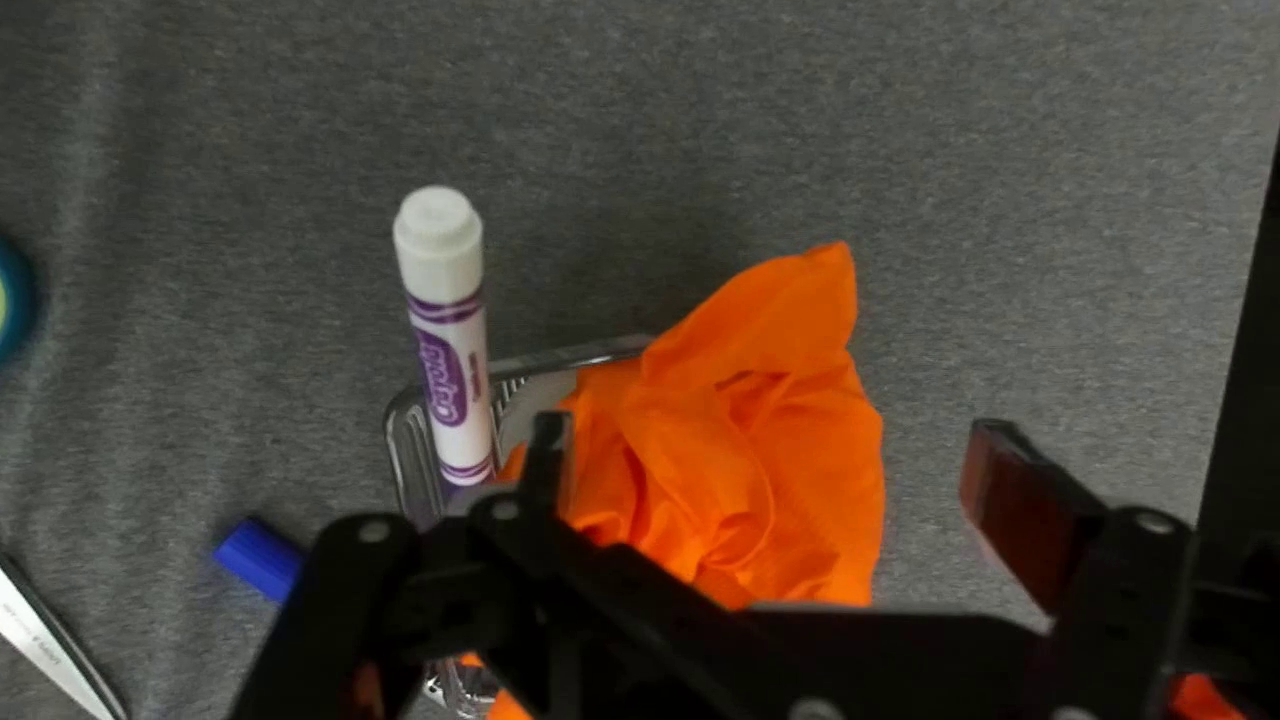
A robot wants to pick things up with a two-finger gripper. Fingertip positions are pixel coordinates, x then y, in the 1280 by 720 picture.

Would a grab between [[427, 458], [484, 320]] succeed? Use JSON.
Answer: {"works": false, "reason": "finger_hits_object"}

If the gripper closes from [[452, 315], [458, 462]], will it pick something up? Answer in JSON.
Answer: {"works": false, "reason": "finger_hits_object"}

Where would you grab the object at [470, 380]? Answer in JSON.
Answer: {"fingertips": [[375, 395], [532, 385]]}

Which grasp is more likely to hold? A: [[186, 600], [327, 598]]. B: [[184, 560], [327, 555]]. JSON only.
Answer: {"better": "B", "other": "slips"}

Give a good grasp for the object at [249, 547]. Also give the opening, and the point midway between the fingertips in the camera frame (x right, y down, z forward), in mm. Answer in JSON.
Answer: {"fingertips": [[222, 590], [296, 510]], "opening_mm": 38, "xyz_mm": [-133, 66, 258]}

